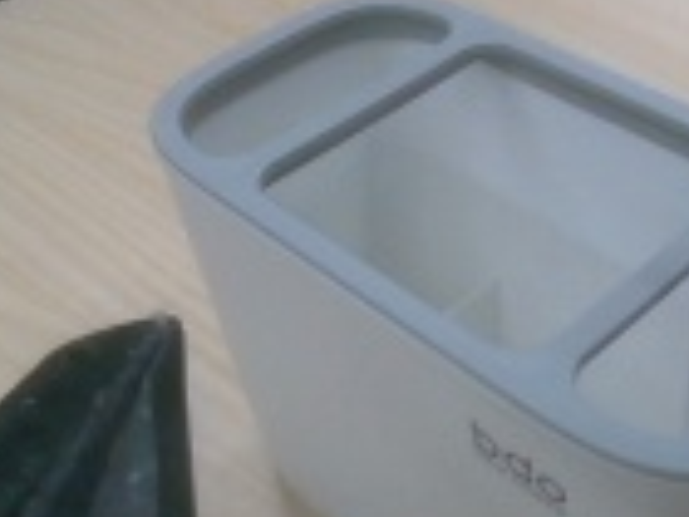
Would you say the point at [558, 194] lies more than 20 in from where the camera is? No.
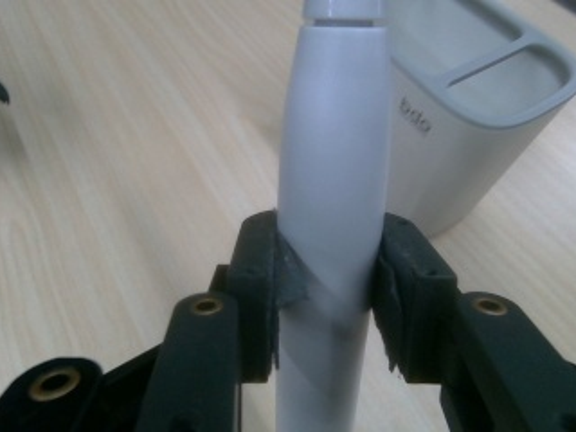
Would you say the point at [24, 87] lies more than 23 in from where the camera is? No.
